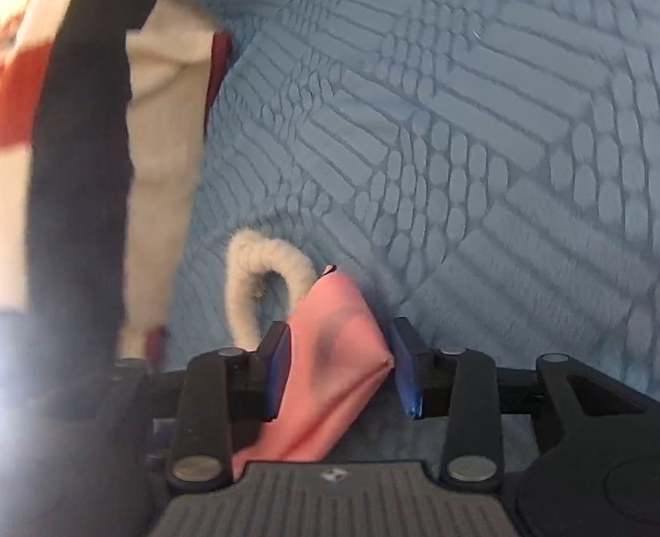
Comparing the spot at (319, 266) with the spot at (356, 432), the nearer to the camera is the spot at (356, 432).
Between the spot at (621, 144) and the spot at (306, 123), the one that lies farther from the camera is the spot at (306, 123).
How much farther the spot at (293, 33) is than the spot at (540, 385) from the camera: 19.1 cm.
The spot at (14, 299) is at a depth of 25.7 cm.
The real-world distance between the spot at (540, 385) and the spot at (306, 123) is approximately 19.3 cm.
